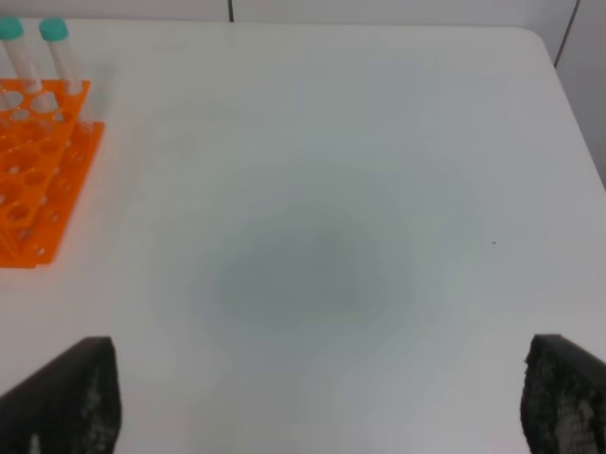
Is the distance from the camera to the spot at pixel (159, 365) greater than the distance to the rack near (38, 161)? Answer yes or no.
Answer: No.
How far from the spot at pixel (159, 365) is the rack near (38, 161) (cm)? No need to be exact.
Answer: Just about 19 cm.
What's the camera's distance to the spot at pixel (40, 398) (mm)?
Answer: I'd estimate 91 mm.
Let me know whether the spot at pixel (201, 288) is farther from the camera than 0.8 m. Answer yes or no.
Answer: No.
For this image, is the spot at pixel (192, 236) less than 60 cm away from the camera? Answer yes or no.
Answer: Yes.
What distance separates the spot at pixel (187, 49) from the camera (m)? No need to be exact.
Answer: I'd estimate 0.62 m.
